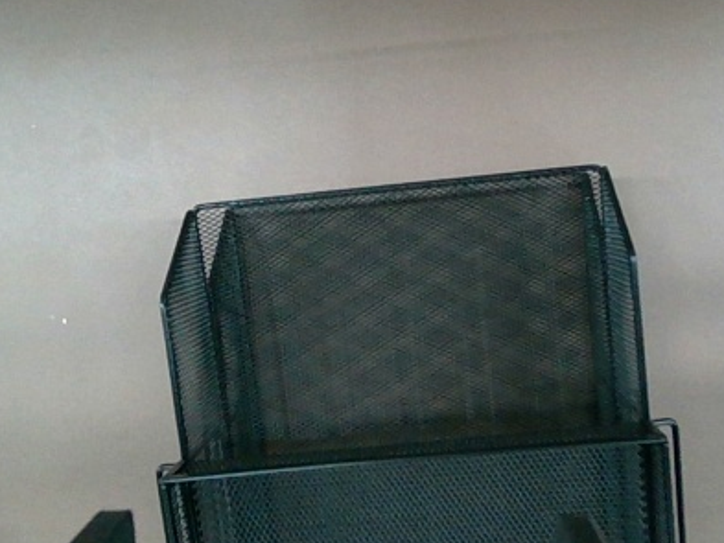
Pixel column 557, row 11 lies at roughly 46.1 cm from the camera.
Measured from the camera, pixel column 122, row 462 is 52.0 cm away.
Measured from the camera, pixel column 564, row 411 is 47.9 cm away.
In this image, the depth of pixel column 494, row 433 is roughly 48.6 cm.
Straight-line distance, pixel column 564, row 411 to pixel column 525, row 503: 7.0 cm.
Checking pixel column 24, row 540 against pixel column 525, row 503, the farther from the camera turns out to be pixel column 24, row 540.
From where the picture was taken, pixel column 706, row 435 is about 47.4 cm away.
